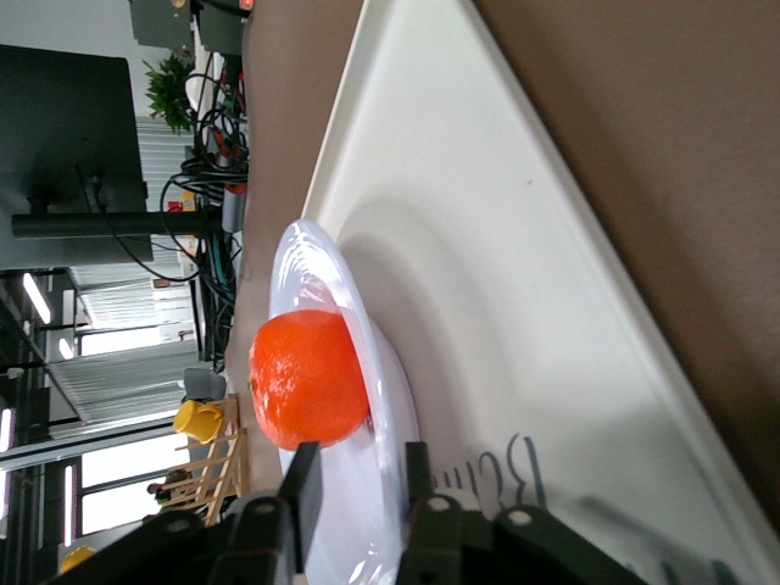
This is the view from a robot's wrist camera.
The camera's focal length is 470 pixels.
1. In this image, how far are the gripper's fingertips from the tray near 488,305? Don't use digits.
Seven centimetres.
2. where's the plate near 329,263 from the tool tip, lateral vertical and depth
Don't use digits.
Left by two centimetres / up by seven centimetres / forward by four centimetres.
3. Where is the orange near 307,379 left-right relative to the gripper fingers, and how far? Don't use digits.
Left by three centimetres.
4. What is the distance between the camera and the orange near 307,379? Don't use digits.
Twenty-two centimetres.
